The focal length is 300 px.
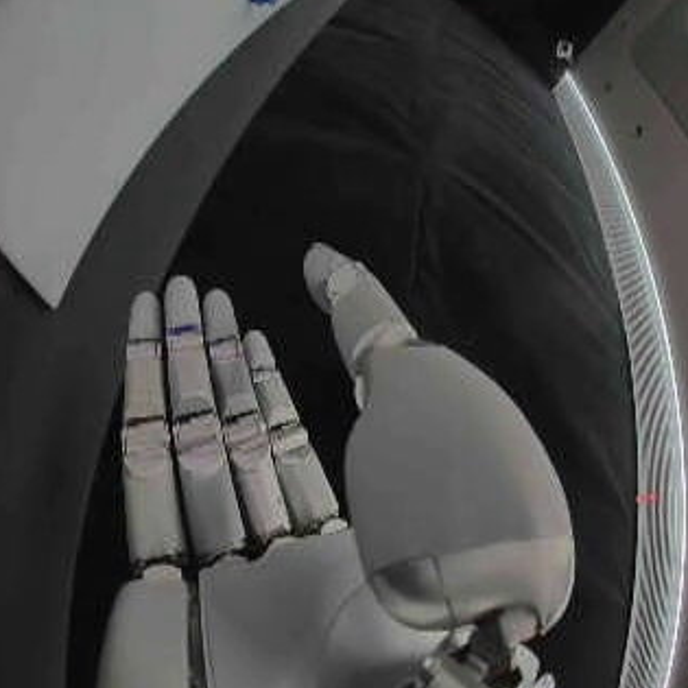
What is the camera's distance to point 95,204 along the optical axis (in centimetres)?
11.2

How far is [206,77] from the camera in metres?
0.179

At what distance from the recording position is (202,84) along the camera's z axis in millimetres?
177

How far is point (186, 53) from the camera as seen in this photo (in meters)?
0.137
